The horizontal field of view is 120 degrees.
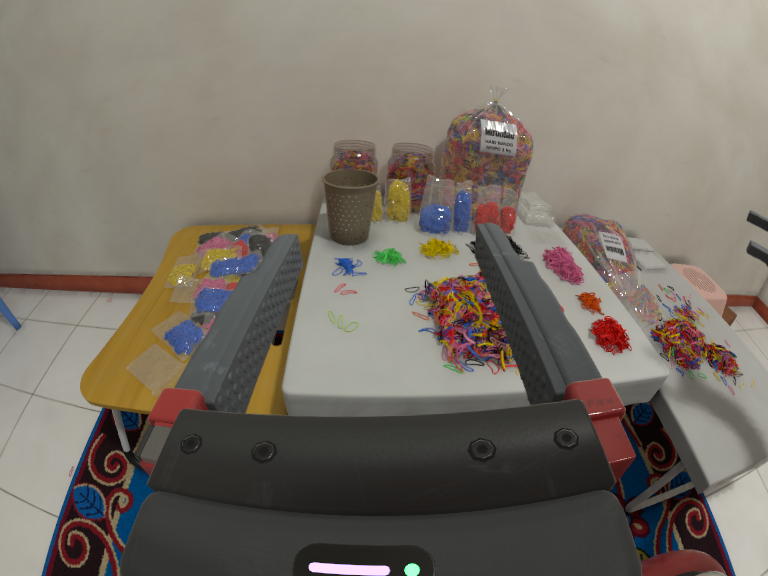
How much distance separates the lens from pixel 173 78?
2.283 feet

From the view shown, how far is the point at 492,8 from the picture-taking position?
0.65 meters

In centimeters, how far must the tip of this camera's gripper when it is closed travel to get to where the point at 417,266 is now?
49.6

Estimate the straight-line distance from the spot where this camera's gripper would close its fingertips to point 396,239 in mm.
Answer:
573

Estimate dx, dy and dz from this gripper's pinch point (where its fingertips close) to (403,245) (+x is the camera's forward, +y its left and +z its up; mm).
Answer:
(549, -37, 63)

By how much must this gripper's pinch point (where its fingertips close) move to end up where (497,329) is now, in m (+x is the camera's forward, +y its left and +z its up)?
(0.326, -0.156, -0.078)

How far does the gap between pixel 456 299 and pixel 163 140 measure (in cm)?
83.2

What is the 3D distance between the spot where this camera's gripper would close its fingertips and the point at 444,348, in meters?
0.35

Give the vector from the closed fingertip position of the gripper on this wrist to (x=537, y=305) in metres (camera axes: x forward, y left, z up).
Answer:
(-0.064, -0.044, -0.025)

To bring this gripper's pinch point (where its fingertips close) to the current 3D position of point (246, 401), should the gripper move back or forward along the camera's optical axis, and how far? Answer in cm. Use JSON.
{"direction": "back", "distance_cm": 6.8}

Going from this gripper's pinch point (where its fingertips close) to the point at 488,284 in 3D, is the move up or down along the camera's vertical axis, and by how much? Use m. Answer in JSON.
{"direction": "down", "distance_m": 0.019}

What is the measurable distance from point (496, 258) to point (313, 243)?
60.1 cm

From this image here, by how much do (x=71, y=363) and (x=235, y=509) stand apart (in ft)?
3.84

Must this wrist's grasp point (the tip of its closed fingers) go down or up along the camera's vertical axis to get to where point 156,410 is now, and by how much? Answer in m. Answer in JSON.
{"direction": "down", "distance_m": 0.050}

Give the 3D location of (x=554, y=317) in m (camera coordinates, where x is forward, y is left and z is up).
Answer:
(0.098, -0.049, -0.009)

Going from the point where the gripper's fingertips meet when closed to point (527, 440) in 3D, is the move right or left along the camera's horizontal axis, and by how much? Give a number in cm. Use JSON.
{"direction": "right", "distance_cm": 2.3}

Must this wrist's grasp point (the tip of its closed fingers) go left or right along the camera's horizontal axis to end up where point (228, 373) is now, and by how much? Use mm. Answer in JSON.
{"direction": "left", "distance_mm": 43}

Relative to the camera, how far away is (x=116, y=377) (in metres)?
0.49

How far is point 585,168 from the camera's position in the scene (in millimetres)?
890

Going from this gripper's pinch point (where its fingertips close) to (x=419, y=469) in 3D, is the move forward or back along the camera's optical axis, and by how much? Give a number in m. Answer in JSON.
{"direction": "back", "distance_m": 0.114}
